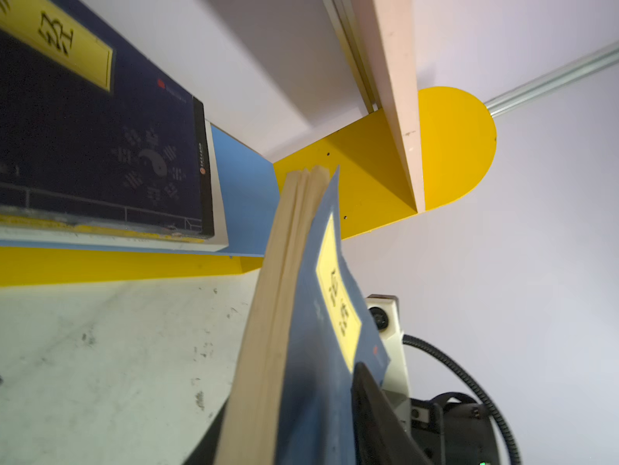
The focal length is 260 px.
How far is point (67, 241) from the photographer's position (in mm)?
199

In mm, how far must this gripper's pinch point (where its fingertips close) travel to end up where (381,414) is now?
33

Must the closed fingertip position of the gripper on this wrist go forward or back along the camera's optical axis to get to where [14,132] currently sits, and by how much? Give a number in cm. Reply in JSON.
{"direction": "forward", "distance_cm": 3.9}

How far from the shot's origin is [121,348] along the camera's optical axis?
1.133ft

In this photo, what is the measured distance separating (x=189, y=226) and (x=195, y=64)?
254mm

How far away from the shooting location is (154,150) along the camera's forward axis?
0.682 ft

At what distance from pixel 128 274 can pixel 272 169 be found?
1.071 ft

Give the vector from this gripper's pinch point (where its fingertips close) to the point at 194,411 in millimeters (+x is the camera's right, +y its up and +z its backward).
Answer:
(-178, -210, -315)

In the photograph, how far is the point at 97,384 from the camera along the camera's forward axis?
312 mm

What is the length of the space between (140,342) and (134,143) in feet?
0.953

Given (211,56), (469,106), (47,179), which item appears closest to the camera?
(47,179)

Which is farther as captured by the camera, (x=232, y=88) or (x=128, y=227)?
(x=232, y=88)

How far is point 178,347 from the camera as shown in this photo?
16.39 inches

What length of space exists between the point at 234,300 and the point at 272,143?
0.327 meters

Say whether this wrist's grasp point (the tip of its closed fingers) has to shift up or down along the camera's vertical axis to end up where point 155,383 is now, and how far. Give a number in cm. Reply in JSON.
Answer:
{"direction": "down", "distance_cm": 14.8}

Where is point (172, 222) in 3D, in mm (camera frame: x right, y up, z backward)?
(-111, 8, -212)

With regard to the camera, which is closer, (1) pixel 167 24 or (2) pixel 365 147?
(1) pixel 167 24

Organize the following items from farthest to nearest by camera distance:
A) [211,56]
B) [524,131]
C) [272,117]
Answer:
[524,131] → [272,117] → [211,56]

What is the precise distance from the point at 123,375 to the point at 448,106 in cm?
60.8

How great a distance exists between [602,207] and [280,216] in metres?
0.781

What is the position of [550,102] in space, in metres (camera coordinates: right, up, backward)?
(0.552, 0.278, -0.592)

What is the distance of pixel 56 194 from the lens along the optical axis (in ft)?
0.477

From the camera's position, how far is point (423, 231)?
689mm

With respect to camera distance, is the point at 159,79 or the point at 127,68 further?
the point at 159,79

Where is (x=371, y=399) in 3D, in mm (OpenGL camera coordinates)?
(17, -44, -74)

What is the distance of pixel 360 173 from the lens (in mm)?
494

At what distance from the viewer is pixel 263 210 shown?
490 mm
